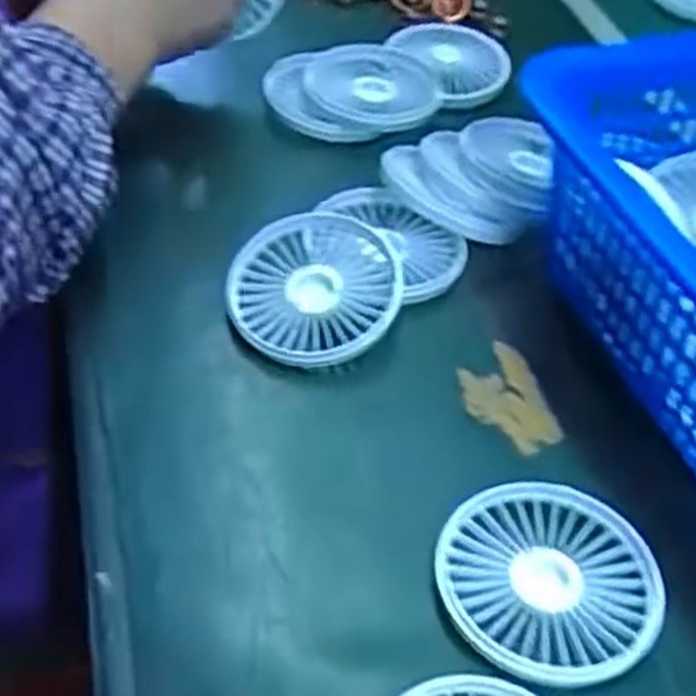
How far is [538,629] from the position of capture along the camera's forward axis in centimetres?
34.5

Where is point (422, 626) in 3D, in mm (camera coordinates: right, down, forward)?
(30, 113, 348)

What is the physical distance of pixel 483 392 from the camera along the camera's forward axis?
1.456 feet

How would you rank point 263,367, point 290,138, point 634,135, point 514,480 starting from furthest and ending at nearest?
point 290,138, point 634,135, point 263,367, point 514,480

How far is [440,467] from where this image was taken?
1.312ft

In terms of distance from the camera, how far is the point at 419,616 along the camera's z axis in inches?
13.80

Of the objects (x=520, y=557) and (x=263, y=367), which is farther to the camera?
(x=263, y=367)

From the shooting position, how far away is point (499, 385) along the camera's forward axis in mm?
445

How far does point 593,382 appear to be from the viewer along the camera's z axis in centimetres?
48.2

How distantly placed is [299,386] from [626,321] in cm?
16.2

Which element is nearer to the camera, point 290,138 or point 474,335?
point 474,335

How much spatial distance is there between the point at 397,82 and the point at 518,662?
436 millimetres

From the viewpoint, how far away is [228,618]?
349 millimetres

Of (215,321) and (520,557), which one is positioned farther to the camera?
(215,321)

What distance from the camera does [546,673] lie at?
12.85 inches

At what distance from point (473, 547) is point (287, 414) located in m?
0.111

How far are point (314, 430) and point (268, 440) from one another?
2.3cm

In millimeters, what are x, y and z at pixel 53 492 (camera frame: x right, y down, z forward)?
(-183, 90, 531)

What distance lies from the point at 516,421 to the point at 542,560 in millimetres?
83

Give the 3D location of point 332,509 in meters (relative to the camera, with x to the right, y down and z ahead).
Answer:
(-0.007, 0.072, 0.385)

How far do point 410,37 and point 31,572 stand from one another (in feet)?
1.503

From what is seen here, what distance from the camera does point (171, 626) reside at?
1.138ft

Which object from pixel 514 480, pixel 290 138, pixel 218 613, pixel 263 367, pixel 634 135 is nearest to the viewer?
pixel 218 613
